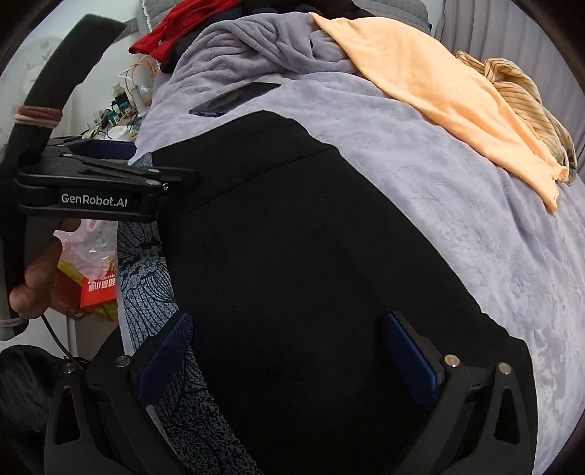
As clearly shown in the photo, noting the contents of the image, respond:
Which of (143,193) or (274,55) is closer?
(143,193)

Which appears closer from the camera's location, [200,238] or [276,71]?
[200,238]

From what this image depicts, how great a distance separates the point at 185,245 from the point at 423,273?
13.9 centimetres

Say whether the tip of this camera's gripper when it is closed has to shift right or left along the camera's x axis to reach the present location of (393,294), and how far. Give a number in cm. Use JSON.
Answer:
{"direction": "right", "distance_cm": 5.5}

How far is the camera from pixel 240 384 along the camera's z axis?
0.088 metres

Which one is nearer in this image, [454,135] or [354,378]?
[354,378]

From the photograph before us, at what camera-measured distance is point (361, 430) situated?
0.075m

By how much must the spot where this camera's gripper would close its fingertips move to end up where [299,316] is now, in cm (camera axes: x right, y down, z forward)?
(0.5, -0.4, -2.6)

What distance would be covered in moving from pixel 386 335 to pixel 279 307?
0.054 metres

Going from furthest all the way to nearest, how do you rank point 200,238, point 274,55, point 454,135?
point 274,55, point 454,135, point 200,238

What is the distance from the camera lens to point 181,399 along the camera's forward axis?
83 mm

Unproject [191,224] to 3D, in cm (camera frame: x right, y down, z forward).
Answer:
(-5.8, -1.5, 12.7)

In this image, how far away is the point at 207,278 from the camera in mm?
112

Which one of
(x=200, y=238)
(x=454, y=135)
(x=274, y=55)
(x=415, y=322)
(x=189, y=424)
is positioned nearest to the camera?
(x=189, y=424)

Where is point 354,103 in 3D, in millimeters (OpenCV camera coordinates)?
(95, -202, 255)

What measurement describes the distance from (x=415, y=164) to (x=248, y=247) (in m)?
0.191

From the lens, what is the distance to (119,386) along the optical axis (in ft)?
0.152

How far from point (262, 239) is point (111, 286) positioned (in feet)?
2.307

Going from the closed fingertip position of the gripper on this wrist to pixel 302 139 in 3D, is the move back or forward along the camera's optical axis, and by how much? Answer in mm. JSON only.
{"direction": "forward", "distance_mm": 37}

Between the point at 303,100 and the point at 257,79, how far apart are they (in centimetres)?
18.1

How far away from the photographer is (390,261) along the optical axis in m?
0.116

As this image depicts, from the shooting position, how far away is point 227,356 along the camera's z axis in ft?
0.309

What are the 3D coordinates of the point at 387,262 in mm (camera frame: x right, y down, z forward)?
(56, 8, 115)

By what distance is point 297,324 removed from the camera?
0.332 ft

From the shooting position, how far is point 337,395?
0.279 ft

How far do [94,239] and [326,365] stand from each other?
2.440ft

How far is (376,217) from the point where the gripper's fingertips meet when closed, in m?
0.078
